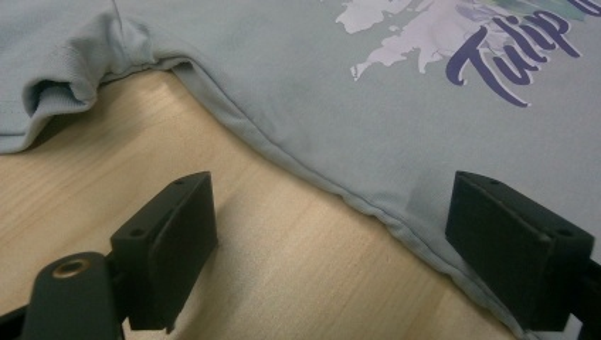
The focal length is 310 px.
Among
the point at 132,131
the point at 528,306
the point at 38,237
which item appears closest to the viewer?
the point at 528,306

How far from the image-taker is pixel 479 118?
0.406ft

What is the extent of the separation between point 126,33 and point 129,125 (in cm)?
4.6

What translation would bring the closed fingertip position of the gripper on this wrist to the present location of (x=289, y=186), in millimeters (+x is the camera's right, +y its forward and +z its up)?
(-14, -1, 2)

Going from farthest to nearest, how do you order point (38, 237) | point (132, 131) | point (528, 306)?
point (132, 131), point (38, 237), point (528, 306)

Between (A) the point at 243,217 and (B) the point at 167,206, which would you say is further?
(A) the point at 243,217

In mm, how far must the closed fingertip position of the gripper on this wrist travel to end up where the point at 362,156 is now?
19

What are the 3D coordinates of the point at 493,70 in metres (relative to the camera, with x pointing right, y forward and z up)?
(0.086, 0.137, 0.045)

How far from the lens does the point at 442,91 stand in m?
0.130

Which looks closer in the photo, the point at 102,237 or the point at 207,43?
the point at 102,237

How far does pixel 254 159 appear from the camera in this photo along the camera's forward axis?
0.389ft

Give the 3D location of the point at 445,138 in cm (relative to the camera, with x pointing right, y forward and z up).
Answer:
(5.6, 11.9, 1.3)

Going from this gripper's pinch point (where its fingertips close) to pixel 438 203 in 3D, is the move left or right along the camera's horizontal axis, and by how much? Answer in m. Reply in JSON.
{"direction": "right", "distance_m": 0.038}

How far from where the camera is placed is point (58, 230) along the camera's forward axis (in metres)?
0.103

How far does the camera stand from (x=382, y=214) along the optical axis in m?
0.105

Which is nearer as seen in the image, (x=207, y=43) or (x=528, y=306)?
(x=528, y=306)

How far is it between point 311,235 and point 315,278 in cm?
1.4

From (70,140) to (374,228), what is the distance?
4.82 inches

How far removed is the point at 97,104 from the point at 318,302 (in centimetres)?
12.1

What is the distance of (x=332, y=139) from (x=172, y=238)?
7.1 cm

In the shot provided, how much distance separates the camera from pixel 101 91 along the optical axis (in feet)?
0.439

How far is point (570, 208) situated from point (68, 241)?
17.1cm

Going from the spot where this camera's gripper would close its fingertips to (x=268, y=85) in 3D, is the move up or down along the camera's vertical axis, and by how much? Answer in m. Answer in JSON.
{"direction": "up", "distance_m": 0.044}

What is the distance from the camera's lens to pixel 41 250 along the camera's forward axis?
100 mm

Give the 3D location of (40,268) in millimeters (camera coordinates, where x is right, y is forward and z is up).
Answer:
(-83, 97, -31)

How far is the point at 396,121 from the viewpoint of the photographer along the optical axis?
0.123 m

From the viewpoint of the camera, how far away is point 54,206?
4.24 inches
